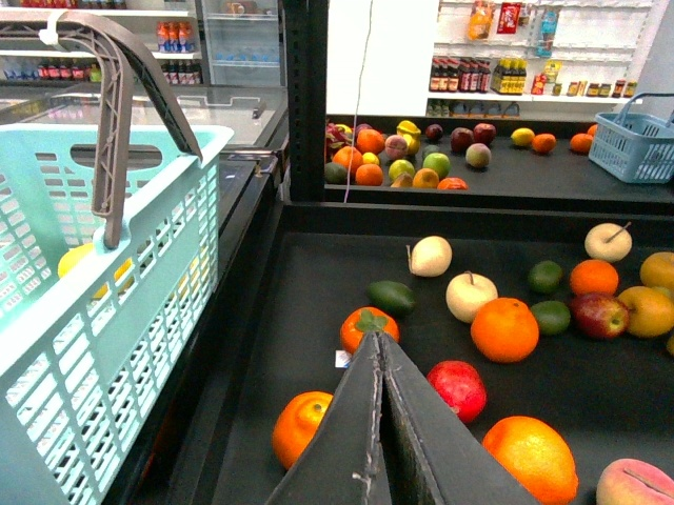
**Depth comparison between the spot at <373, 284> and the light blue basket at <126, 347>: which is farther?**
The spot at <373, 284>.

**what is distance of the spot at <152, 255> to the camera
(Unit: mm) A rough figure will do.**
329 mm.

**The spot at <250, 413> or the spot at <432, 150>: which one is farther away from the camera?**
The spot at <432, 150>.

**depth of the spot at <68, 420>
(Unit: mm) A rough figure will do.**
239 mm.

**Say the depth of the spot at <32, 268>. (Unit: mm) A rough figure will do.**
490 mm.

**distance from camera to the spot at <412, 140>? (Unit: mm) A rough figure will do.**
1421 mm.

